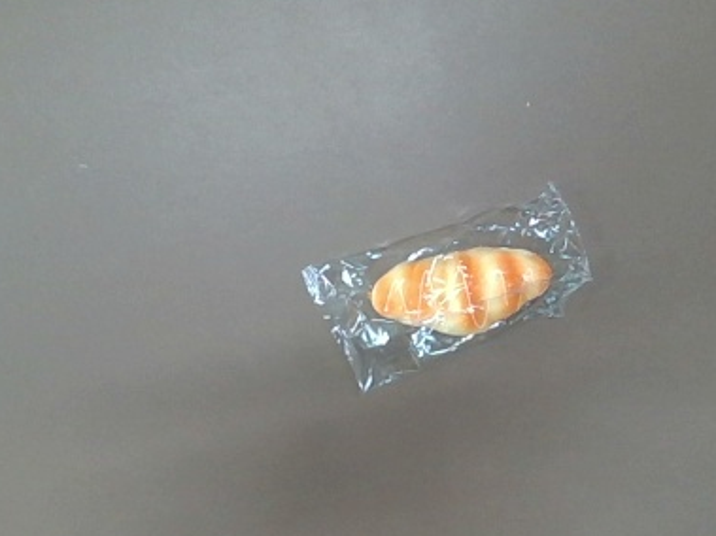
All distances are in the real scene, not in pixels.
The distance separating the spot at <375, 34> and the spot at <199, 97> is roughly 13.8 cm.
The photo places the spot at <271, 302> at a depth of 56.6 cm.
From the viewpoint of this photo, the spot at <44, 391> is 57.4 cm away.
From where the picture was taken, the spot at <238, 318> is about 56.7 cm away.
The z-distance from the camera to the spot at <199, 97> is 55.2 cm.
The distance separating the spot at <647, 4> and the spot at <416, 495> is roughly 41.2 cm.
